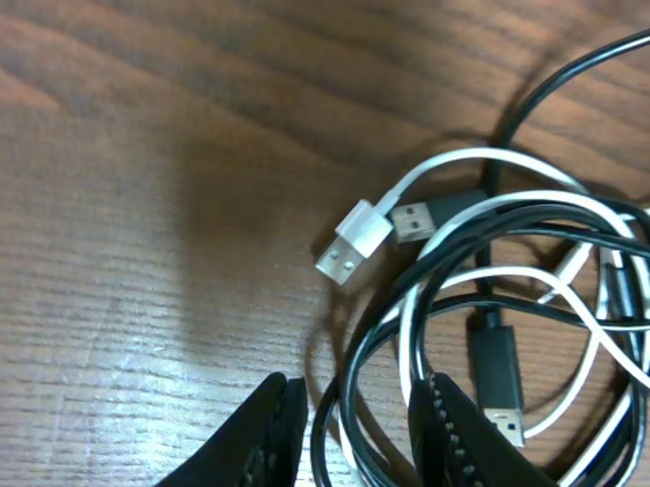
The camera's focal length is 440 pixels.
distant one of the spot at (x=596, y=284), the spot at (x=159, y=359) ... spot at (x=596, y=284)
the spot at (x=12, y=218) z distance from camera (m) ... 0.132
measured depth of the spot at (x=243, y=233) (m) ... 0.142
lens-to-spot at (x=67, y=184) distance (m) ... 0.133
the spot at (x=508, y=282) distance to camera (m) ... 0.156
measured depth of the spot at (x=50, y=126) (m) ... 0.131
